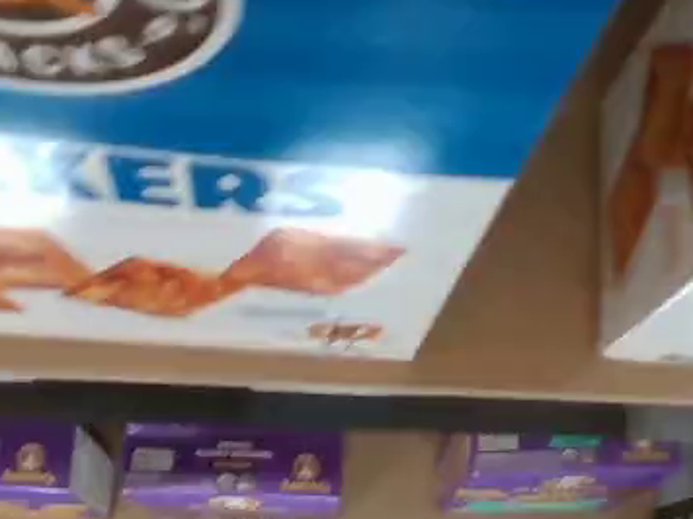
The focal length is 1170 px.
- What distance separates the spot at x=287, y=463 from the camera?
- 30.0 inches.
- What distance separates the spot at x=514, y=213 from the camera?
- 12.9 inches.
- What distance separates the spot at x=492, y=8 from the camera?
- 5.4 inches.
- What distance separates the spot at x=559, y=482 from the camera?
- 31.7 inches.
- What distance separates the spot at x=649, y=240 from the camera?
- 10.9 inches.
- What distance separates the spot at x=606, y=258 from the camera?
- 12.5 inches.
